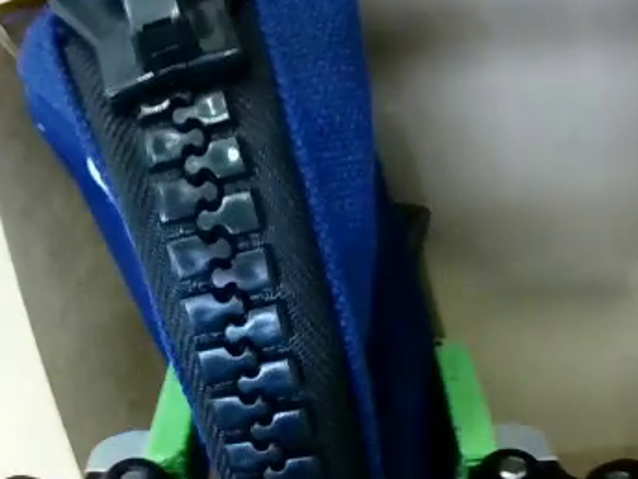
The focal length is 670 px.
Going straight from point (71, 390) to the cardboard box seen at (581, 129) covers 163 millimeters.
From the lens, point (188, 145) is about 91 millimeters away.
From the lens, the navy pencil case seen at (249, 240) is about 92 millimeters away.
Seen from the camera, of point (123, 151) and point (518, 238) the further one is point (518, 238).
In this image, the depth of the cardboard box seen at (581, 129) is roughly 185 millimeters.
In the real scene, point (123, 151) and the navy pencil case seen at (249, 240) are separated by 22 millimeters, point to point.
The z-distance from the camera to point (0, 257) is 160 millimeters.
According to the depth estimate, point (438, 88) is 195 millimeters from the camera.
